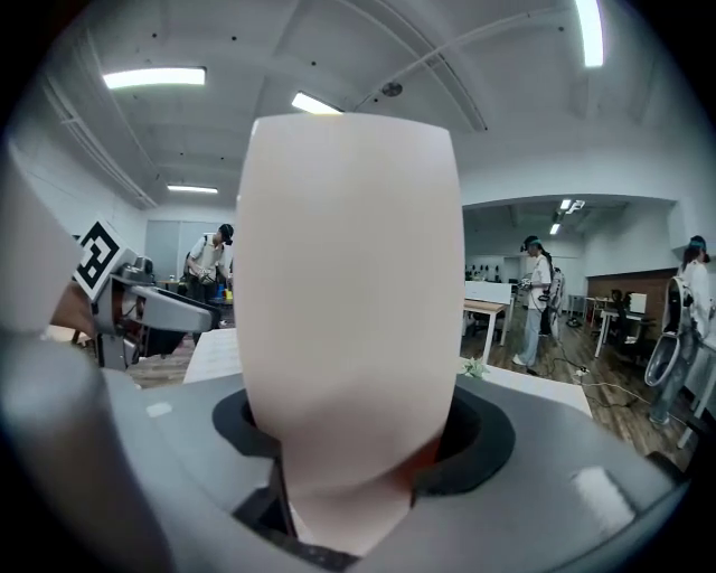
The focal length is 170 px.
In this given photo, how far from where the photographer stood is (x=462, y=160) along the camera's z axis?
80.29 inches

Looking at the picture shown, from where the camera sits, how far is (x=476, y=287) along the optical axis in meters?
1.97

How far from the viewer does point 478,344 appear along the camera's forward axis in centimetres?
232.5

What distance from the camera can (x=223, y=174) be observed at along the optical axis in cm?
324.3

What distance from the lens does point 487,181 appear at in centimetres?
182.8

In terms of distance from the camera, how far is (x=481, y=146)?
69.54 inches

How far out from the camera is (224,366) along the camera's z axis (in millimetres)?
390

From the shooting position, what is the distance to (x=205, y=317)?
0.13 metres

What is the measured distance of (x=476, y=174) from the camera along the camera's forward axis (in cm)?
193.1
